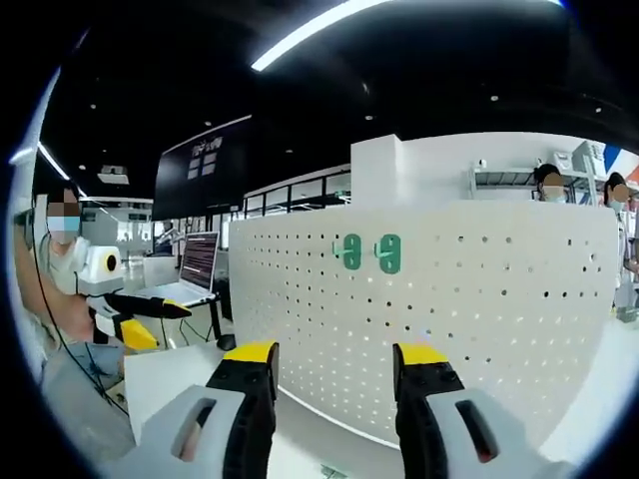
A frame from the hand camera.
How much distance lies between the point at [167, 184] and the white pegboard mounting plate located at [449, 309], point to point? (in centimetres) No need to be exact. Return JSON. Answer: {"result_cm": 106}
how far away is the white pegboard mounting plate located at [449, 309] from the camera in this shot
(in centimetres) No need to be exact. Return JSON. Answer: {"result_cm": 19}
How much distance separates the camera from the point at [275, 326]? (in centimetres) No need to be exact. Return JSON. Answer: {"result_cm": 37}
What is the depth value of the point at [360, 390]? (in centimetres) No need to be exact. Return JSON. Answer: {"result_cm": 25}
Is the point at [314, 382] nearer to the camera than the point at [251, 324], or the other way round? Return JSON. Answer: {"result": "point at [314, 382]"}
Depth estimate for the point at [167, 184], please. (in centimetres) No need to be exact. Return JSON. Answer: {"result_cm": 71}
